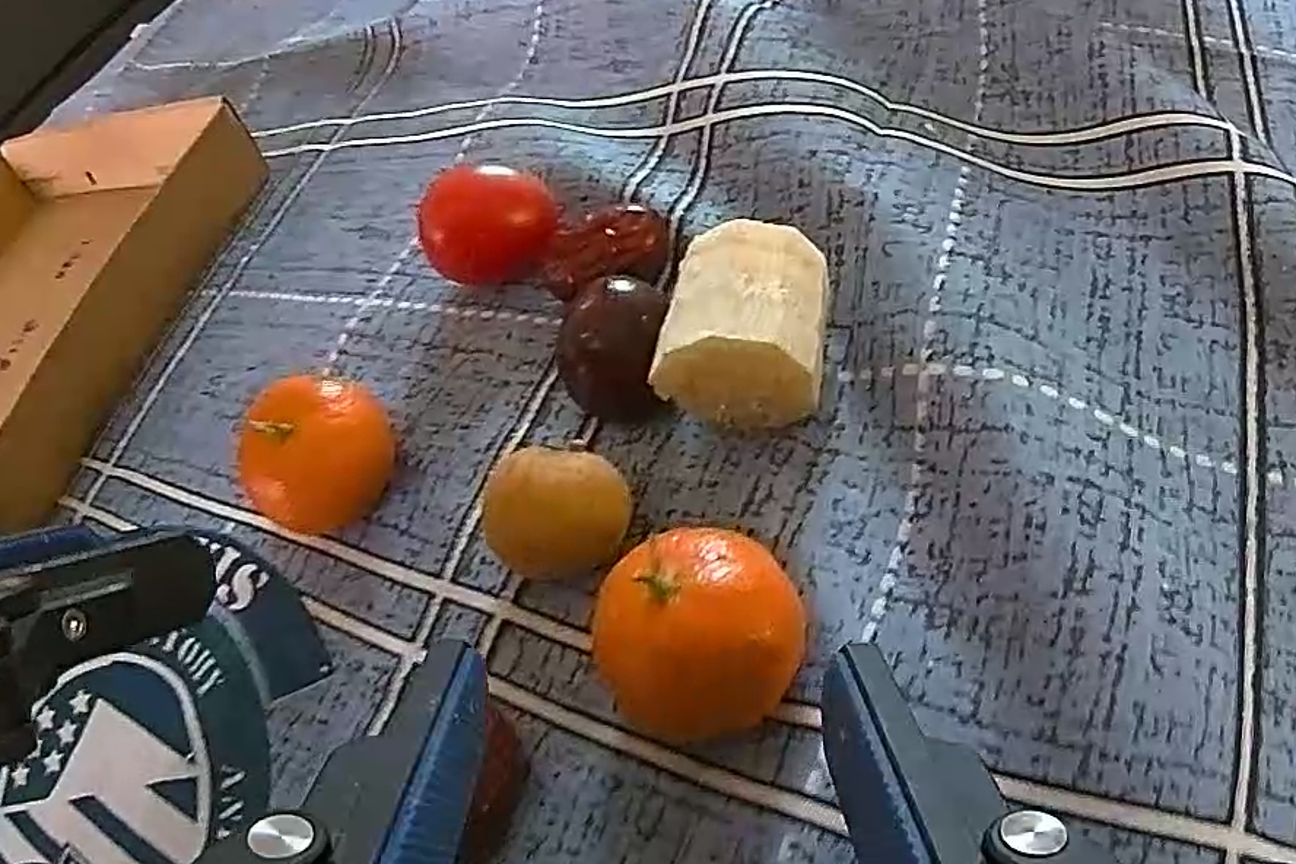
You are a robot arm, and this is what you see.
### I want the one farther from the camera, the blue plaid cloth or the tomato located at (483, 221).
tomato

### Width across the tomato located at (483, 221), please. I need it in inches. Number only.
1.4

### For my lab report, what is the width of the tan fruit located at (556, 511), in inches? Number only.
1.1

### Tell me how far into the scene the tan fruit located at (556, 511) sits, measured from the camera. I need it in inches. Number only.
6.3

